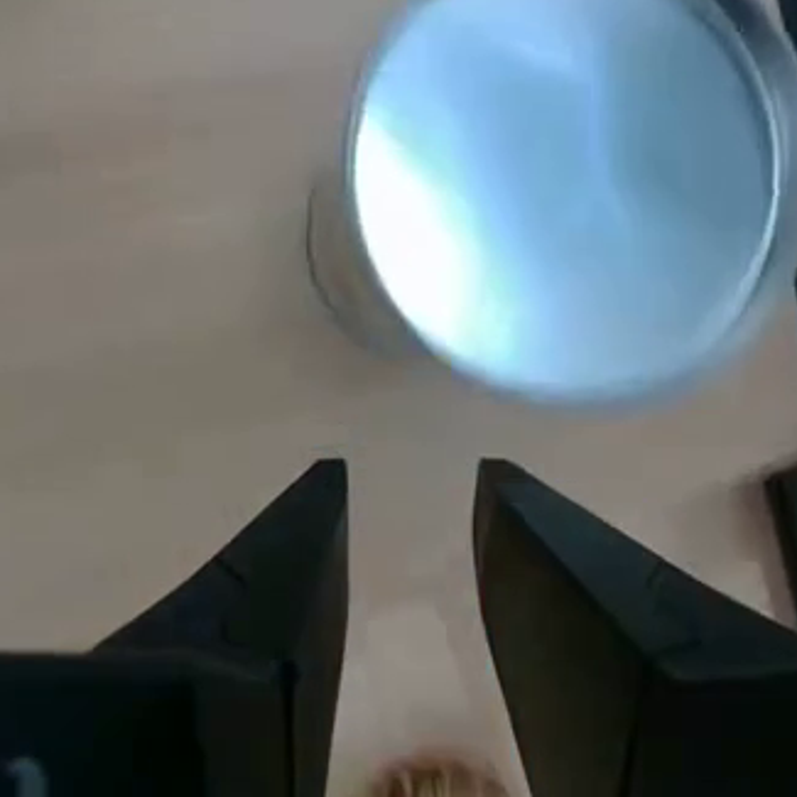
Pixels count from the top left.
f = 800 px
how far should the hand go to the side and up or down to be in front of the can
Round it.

Right by 0.02 m, then up by 0.03 m.

